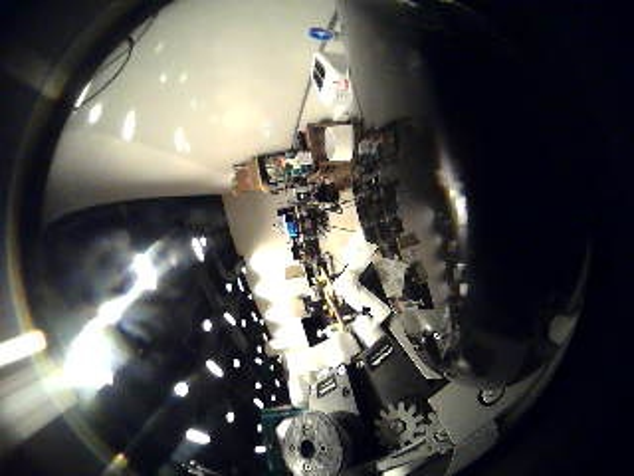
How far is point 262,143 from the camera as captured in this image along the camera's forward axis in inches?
64.28

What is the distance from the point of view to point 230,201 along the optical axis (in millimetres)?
5602

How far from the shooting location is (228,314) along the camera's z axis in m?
4.059

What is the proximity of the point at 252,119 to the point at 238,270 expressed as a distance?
18.463 feet

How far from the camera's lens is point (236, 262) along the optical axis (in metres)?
5.706

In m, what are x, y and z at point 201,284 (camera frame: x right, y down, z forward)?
(-3.173, 1.374, 3.389)

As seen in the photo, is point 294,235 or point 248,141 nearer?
point 248,141

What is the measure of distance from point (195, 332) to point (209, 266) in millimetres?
1997

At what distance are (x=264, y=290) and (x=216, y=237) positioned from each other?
2993 mm

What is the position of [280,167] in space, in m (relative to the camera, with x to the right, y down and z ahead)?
(-0.339, -0.645, 1.341)

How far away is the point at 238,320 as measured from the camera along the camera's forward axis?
4.565m

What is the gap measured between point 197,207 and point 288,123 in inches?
175.73

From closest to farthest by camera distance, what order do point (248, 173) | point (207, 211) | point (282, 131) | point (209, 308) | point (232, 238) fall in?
point (282, 131) < point (248, 173) < point (209, 308) < point (207, 211) < point (232, 238)

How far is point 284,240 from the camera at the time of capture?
19.363 ft

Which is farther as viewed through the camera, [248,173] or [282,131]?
[248,173]

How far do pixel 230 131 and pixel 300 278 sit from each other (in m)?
5.689

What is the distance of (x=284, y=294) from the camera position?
612.3 cm

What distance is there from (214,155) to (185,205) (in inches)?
121.99

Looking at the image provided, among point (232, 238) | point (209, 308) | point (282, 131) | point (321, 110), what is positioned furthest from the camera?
point (232, 238)

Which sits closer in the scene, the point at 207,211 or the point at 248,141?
the point at 248,141

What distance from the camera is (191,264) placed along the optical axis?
3208 mm

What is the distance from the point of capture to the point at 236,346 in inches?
151.01

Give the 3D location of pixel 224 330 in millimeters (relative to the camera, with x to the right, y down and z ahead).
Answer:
(-2783, 2918, 3646)
